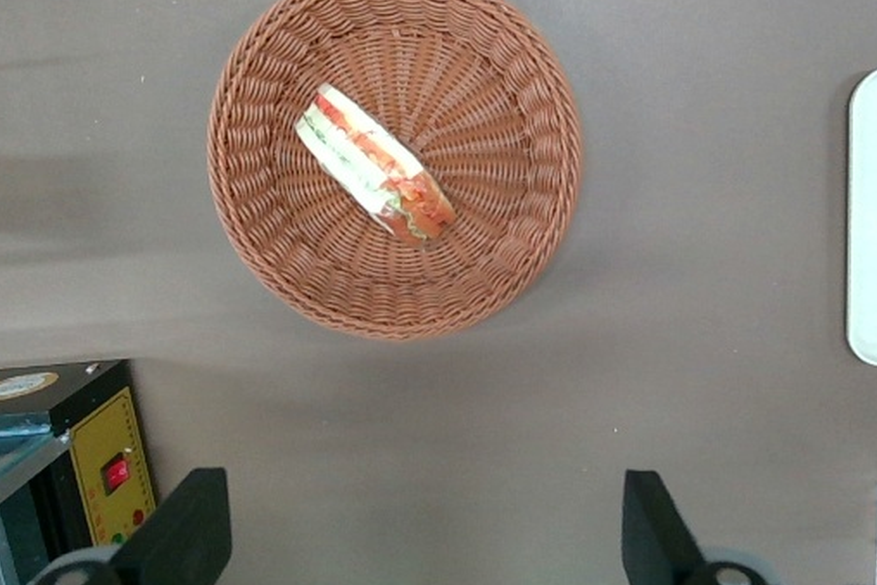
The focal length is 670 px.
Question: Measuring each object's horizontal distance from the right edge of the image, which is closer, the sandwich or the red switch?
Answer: the sandwich

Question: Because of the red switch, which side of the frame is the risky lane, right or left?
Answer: left

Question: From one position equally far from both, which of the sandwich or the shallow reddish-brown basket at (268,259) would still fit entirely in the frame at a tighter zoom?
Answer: the sandwich

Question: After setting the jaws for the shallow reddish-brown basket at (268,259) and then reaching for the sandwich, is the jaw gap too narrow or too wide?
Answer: too wide

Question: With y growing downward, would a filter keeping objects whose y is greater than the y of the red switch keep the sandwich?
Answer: no

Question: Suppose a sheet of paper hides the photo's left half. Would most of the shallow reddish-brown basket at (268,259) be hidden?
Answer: yes

